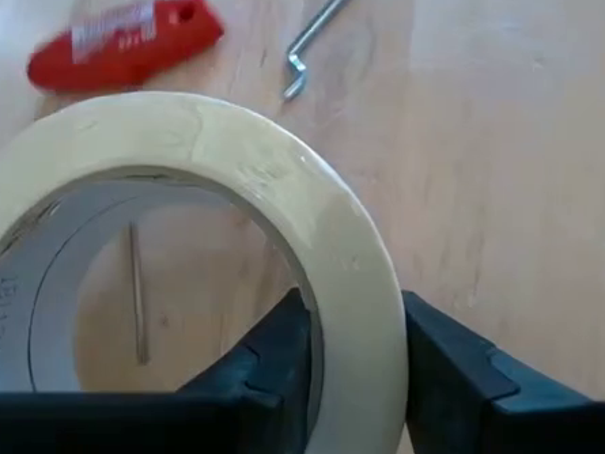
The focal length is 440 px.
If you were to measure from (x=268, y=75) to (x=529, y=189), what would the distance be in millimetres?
85

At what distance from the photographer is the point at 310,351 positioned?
85mm

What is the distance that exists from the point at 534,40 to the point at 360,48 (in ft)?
0.160

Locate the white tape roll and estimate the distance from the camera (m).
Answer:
[188, 246], 0.136 m

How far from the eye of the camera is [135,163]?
92 mm

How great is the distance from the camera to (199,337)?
0.130 metres

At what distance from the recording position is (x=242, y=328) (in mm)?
126

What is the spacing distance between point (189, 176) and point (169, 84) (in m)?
0.078

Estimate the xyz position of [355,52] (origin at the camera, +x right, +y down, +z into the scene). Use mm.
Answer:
(16, -54, 137)

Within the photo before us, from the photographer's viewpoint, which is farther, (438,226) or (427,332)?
(438,226)

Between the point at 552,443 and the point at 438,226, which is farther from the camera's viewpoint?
the point at 438,226

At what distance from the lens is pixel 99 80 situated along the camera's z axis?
0.523 feet

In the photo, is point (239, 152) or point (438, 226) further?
point (438, 226)

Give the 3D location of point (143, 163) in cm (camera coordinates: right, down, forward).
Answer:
(-3.3, -1.3, 9.1)

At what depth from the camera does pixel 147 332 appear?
0.136 metres

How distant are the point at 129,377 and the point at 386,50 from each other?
12.7 centimetres

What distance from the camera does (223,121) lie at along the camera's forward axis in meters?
0.090

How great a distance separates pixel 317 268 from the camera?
0.086 metres
